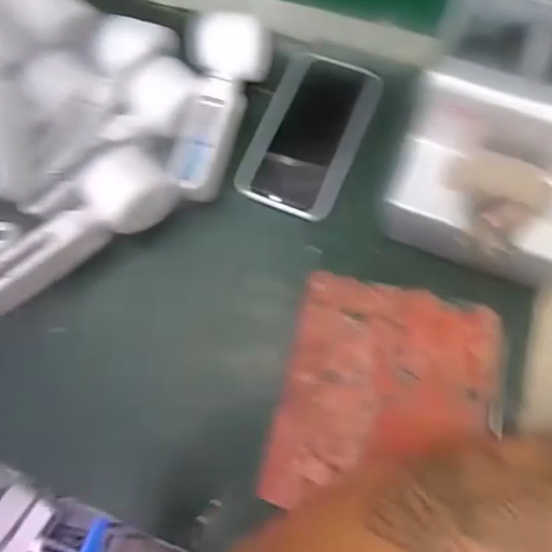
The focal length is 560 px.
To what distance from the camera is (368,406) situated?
1.234 ft

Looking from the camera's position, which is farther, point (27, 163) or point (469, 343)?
point (27, 163)

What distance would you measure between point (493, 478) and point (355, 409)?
0.388ft

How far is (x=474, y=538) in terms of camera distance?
25.5cm

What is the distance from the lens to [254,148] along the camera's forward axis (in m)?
0.465

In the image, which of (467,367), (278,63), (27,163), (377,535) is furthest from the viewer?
(278,63)

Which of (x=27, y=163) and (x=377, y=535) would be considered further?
(x=27, y=163)

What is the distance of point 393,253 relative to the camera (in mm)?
452

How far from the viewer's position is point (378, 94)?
45.9cm

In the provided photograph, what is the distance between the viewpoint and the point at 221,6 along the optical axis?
53.4 centimetres

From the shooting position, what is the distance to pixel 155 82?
451mm

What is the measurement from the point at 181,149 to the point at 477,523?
319mm

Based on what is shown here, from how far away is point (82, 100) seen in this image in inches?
17.85

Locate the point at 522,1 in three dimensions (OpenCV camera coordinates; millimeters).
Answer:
(157, -174, 312)

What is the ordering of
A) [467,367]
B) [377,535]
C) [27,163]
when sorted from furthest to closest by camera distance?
1. [27,163]
2. [467,367]
3. [377,535]

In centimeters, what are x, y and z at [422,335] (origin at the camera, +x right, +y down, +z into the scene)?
(10.0, 3.5, 38.1)

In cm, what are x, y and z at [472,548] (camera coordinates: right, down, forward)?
(8.4, 10.8, 25.4)

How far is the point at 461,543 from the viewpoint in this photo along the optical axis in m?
0.254

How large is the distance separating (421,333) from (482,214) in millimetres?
89

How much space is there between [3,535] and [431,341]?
2.679 feet

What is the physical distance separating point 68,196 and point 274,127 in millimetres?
176

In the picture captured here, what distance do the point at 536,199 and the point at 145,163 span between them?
0.938 ft
